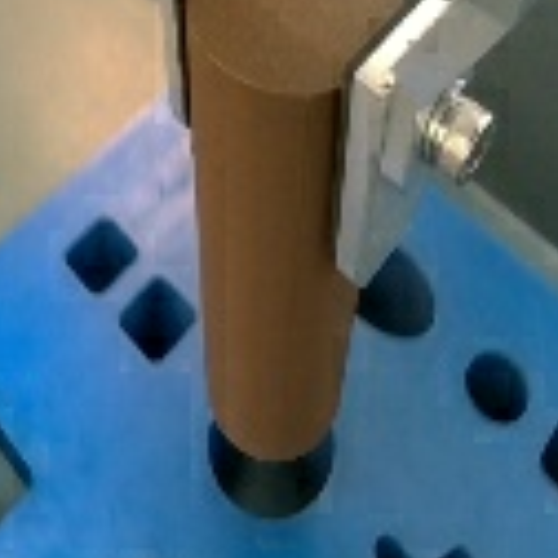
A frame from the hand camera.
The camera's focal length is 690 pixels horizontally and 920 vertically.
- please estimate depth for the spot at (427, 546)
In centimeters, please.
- 22.5 cm, roughly.
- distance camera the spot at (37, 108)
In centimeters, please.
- Somewhere near 38.1 cm.
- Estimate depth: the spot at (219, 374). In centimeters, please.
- Approximately 17.4 cm.
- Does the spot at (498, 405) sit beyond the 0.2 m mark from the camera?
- yes
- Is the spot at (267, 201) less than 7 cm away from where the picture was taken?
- no
